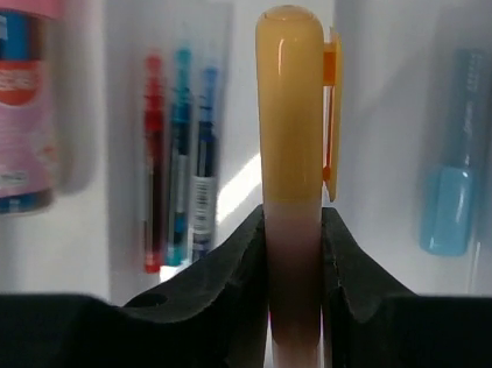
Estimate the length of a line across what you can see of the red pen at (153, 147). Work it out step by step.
Physical size: about 11.3 cm
Edges: (153, 54), (153, 273)
Apparent size = 273 - 54 = 219 px
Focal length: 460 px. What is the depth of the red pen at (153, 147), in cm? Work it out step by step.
Depth = focal length * physical size / apparent size = 460 * 11.3 / 219 = 23.7 cm
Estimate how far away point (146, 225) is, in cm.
23.6
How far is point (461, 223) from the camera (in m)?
0.223
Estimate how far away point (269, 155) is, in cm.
10.2
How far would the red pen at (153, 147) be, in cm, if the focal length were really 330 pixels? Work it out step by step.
Depth = focal length * physical size / apparent size = 330 * 11.3 / 219 = 17.0 cm
